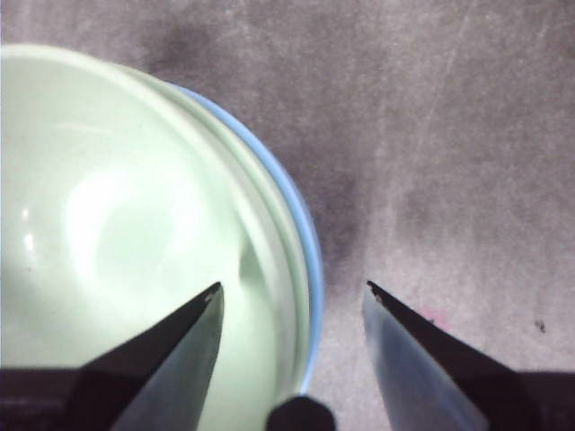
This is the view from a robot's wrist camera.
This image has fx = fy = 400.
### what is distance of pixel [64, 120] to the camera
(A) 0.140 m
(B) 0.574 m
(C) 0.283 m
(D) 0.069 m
(A)

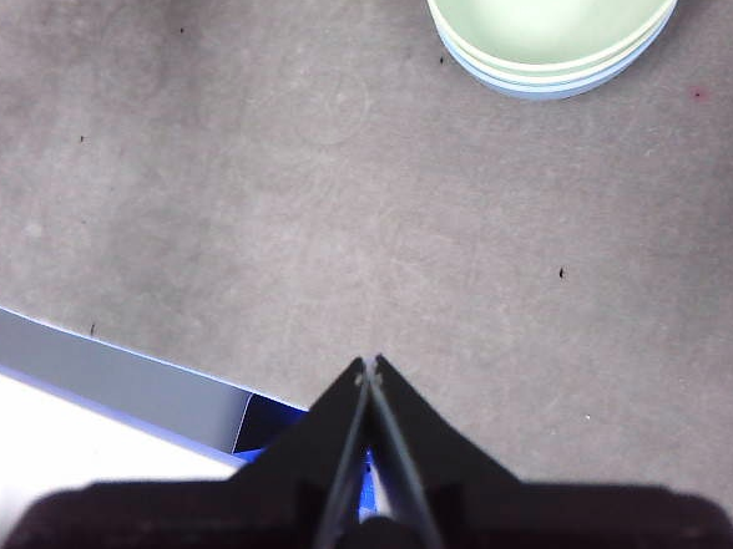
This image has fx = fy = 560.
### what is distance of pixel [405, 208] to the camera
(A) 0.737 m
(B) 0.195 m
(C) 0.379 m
(C)

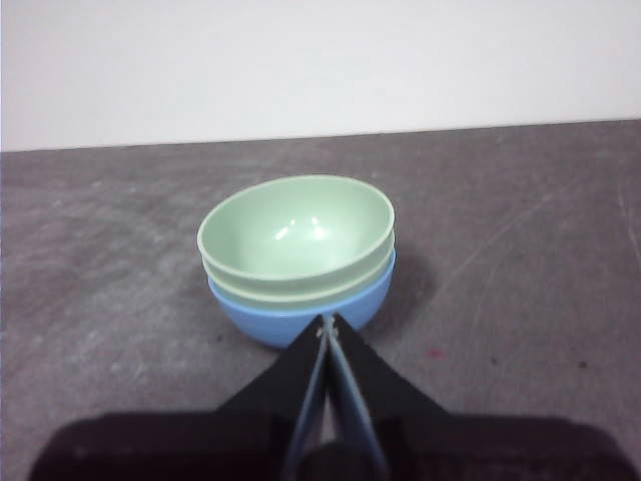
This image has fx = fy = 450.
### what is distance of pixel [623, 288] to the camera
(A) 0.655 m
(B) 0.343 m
(B)

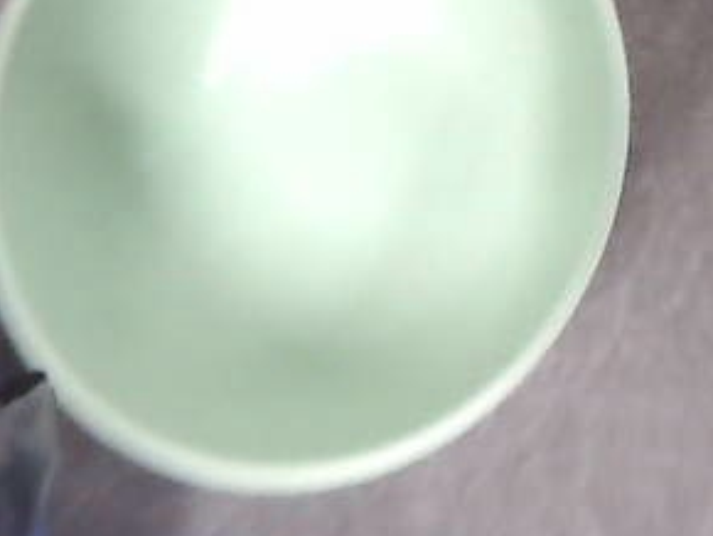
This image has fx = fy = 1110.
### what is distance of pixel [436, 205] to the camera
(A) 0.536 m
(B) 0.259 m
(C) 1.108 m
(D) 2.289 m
(B)

